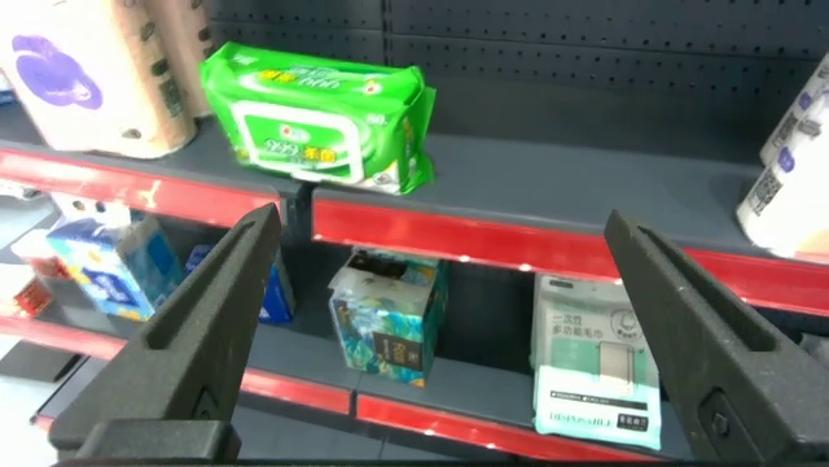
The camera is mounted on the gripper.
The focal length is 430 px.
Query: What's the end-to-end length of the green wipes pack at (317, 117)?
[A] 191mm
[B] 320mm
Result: A
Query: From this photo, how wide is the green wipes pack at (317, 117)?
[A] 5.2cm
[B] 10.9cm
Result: B
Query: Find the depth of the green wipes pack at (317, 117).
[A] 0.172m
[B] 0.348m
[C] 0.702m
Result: B
